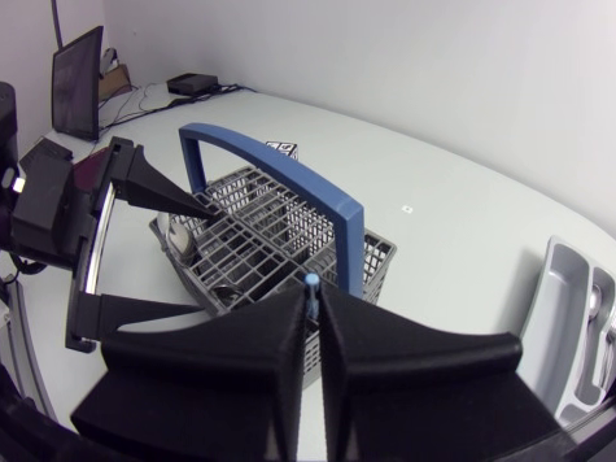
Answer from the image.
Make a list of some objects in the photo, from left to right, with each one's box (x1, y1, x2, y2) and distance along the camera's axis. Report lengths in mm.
1. brown cardboard box: [99, 65, 132, 101], 1706 mm
2. metal spoon: [210, 283, 244, 306], 226 mm

